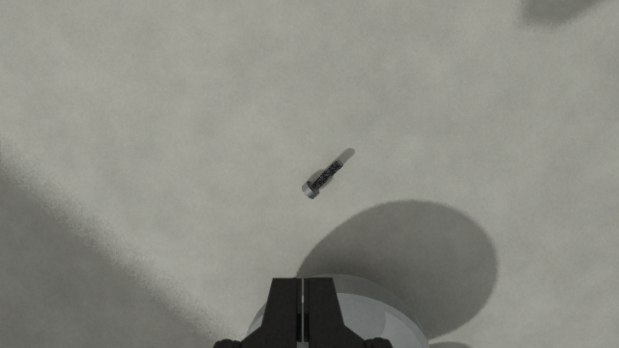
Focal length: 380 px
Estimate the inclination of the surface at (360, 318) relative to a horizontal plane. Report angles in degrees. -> about 0°
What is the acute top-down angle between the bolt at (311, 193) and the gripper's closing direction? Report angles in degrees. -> about 47°
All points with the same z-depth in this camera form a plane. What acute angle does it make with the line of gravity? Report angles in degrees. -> about 65°
